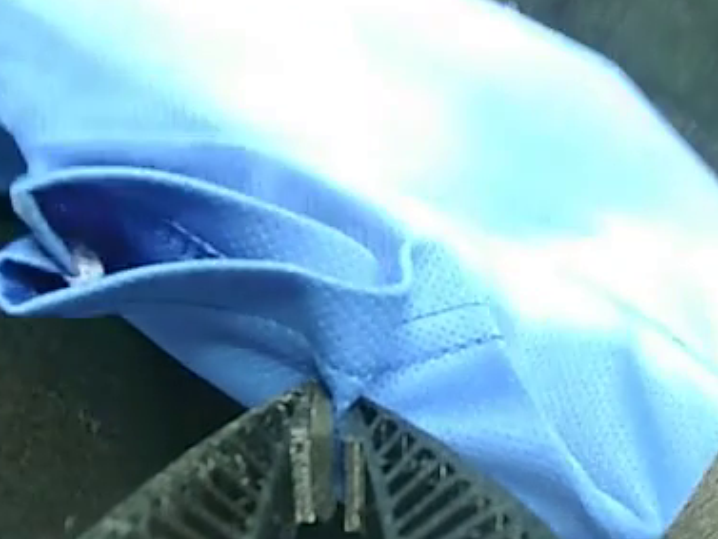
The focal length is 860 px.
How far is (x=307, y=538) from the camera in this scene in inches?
9.23

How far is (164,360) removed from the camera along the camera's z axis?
23.1 cm

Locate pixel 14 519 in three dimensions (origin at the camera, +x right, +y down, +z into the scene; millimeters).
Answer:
(-94, 68, 235)

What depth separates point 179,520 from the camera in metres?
0.101

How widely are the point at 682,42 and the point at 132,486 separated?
0.612ft

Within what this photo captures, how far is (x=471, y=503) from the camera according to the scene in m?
0.105

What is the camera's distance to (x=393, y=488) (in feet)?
0.361

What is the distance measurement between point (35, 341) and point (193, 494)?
0.141 meters

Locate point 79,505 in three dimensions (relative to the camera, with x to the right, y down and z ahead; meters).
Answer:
(-0.076, 0.064, 0.235)

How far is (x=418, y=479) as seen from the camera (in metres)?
0.111

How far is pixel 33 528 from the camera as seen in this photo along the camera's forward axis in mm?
236

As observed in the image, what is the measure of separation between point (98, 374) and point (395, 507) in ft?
0.477

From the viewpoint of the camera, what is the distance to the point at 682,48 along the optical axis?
0.224 metres

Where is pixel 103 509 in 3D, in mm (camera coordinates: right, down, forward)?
(-69, 65, 235)

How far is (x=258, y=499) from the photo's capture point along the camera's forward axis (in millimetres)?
107
